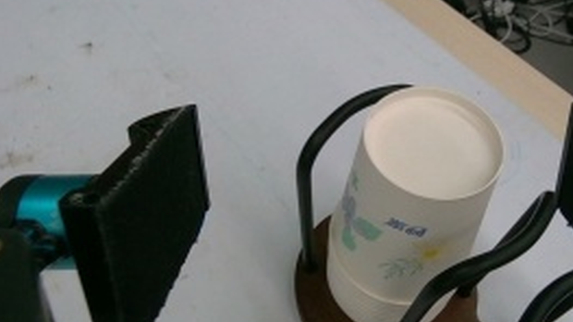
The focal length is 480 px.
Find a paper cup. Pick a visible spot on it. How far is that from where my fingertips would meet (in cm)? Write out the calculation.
Where the fingertips would meet: at (381, 185), depth: about 11.2 cm
Paper cup: at (406, 218), depth: about 17.2 cm
Ahead = object depth - fingertip depth = 17.2 - 11.2 = 6.0 cm
Right of the fingertips: about 1.4 cm
Down from the fingertips: about 1.5 cm
Distance = sqrt(ahead^2 + right^2 + down^2) = sqrt(6.0^2 + 1.4^2 + 1.5^2) = 6.3 cm
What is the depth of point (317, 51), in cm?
40.1
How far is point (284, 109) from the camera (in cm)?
36.0
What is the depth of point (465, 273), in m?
0.15
